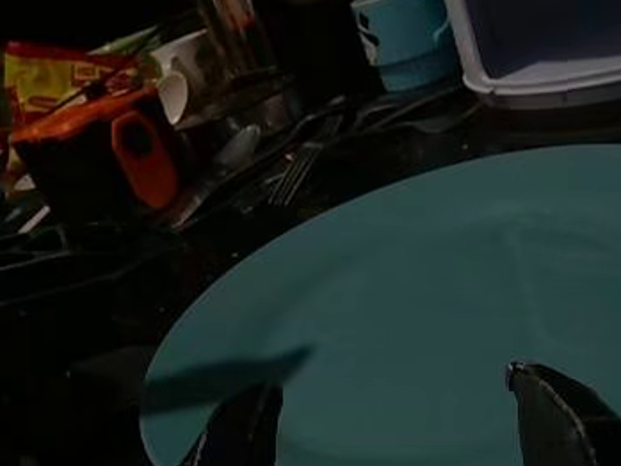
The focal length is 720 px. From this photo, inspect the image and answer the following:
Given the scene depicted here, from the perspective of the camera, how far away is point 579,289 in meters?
0.232

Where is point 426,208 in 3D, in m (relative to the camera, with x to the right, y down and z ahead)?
(0.053, -0.011, 0.329)

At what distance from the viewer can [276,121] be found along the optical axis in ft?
2.031

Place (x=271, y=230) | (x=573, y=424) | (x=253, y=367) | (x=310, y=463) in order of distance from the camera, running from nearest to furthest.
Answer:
(x=573, y=424), (x=310, y=463), (x=253, y=367), (x=271, y=230)

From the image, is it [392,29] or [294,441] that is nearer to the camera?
[294,441]

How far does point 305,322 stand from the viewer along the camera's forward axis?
0.914ft

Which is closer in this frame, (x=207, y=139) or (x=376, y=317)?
(x=376, y=317)

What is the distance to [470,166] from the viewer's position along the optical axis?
338mm

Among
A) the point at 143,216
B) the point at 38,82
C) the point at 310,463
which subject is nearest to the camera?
the point at 310,463

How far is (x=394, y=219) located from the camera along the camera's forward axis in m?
0.330

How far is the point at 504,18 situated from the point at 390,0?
0.139 metres

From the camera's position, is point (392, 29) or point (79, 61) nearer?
point (392, 29)

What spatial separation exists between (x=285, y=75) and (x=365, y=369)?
18.35 inches

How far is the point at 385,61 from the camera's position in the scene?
594 millimetres

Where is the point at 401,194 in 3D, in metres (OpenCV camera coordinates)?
(0.043, -0.019, 0.342)

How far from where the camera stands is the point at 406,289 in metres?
0.277

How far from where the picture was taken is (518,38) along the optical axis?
1.496 ft

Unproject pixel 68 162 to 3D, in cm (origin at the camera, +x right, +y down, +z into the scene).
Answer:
(-16.5, -4.8, 50.1)

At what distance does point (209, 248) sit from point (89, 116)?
5.82 inches

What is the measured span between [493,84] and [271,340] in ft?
0.873

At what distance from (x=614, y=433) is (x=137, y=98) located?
0.474 m

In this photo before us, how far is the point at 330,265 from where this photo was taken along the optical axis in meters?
0.314
